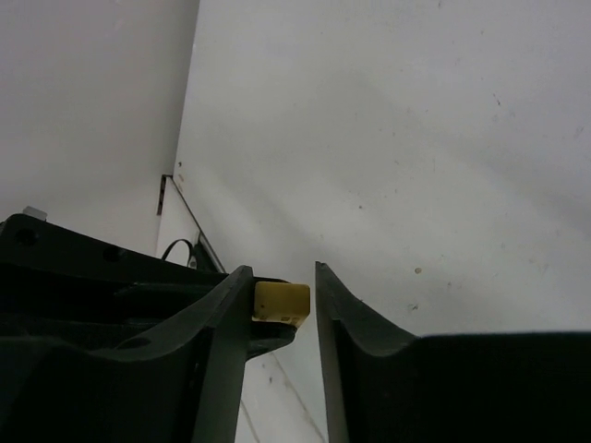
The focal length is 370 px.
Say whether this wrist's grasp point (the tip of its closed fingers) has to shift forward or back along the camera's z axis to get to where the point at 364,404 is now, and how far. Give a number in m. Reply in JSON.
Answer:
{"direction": "back", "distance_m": 0.094}

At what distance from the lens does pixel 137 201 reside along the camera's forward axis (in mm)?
724

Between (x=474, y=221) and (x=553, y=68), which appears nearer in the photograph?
(x=553, y=68)

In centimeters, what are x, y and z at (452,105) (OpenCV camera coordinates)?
(9.6, -7.4, 22.5)

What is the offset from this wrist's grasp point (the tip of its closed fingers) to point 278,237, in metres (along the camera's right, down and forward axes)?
(-0.015, -0.004, 0.250)

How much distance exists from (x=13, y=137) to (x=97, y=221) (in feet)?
0.648

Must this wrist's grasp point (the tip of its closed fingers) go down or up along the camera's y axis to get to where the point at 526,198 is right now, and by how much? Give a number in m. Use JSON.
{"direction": "up", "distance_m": 0.033}

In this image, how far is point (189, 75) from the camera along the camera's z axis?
23.81 inches

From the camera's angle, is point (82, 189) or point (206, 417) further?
point (82, 189)

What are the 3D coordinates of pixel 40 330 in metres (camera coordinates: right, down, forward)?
(-0.096, 0.040, 0.135)

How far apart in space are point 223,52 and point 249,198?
211mm

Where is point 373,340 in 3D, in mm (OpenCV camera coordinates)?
(15, 23, 73)

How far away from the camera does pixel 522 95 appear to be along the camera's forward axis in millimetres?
192

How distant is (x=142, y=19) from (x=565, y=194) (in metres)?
0.629

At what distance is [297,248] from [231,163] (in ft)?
0.596

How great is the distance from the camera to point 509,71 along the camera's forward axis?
0.647ft

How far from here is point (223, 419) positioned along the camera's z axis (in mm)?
85

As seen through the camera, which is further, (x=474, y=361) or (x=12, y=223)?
(x=12, y=223)

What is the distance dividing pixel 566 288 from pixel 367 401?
0.177 m

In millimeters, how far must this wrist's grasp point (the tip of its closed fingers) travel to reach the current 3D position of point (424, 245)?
134

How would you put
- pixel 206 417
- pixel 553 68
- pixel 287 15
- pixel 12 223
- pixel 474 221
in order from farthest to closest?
pixel 287 15
pixel 474 221
pixel 553 68
pixel 12 223
pixel 206 417

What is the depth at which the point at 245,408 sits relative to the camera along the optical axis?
1.575 feet

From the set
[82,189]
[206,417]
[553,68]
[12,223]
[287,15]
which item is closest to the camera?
[206,417]

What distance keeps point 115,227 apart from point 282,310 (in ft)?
2.272

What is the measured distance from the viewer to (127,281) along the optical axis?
15.4 centimetres

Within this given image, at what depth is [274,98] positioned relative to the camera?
39.4cm

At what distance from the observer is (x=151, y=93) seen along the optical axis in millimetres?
636
